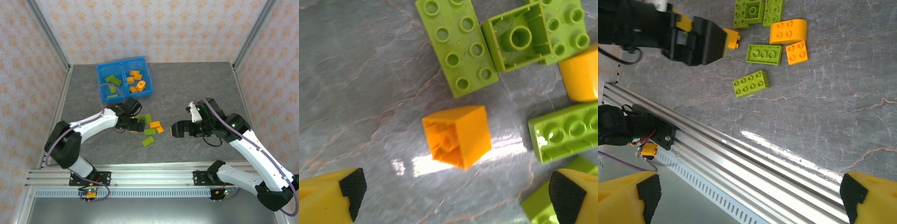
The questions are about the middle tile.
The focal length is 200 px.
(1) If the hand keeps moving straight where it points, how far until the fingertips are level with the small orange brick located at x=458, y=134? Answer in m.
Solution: 0.025 meters.
